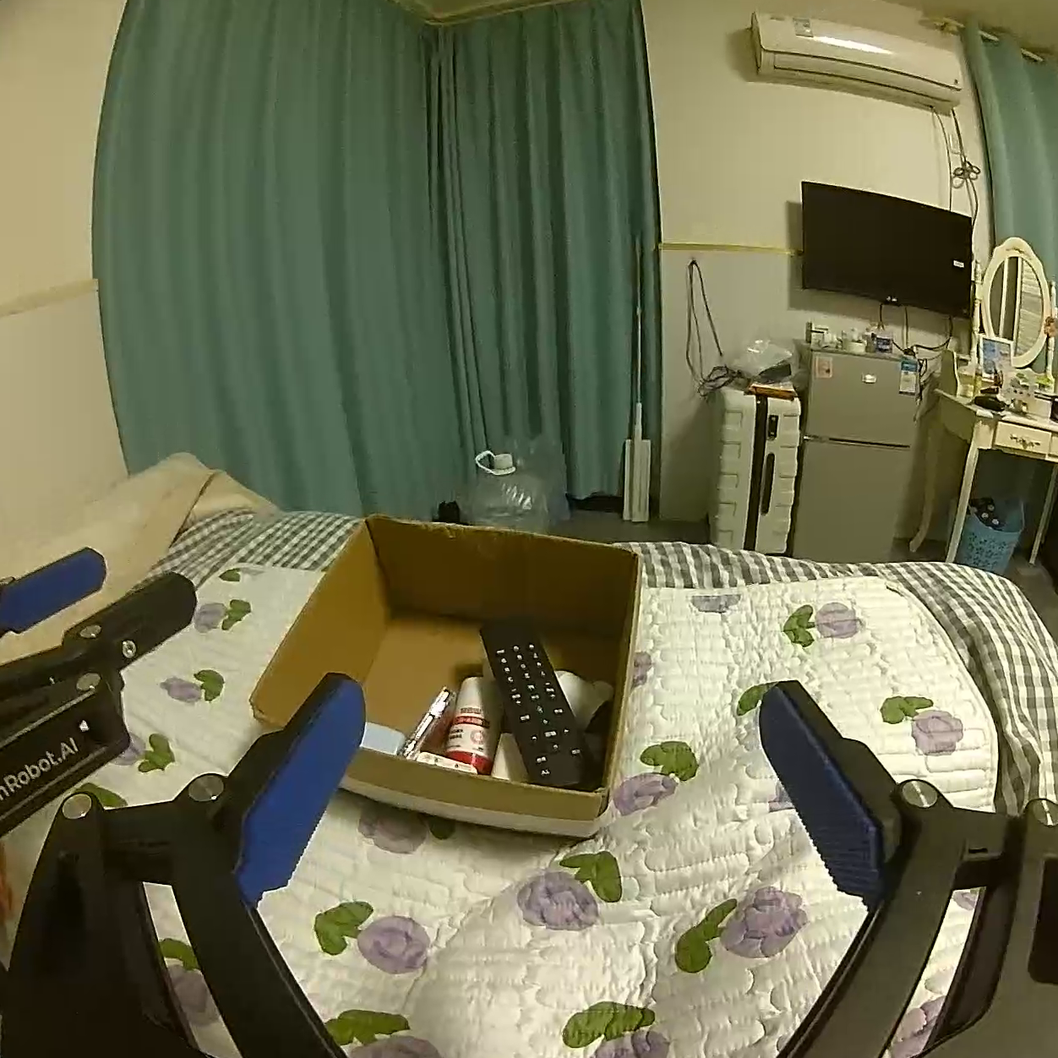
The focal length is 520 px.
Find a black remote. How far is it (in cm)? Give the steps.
Position in the image: (538, 716)
Opposite edges: (504, 718), (562, 692)
Span in pixels = √((562 - 504)² + (718 - 692)²) = 64 px
Real span ≈ 4.2 cm
Depth = focal length · real span / span in pixels = 520 · 4.2 / 64 = 34.1 cm
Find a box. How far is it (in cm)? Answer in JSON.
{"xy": [393, 617], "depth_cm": 45.4}
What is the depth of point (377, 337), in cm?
168.7
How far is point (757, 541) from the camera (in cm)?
175.6
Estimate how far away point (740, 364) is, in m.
1.648
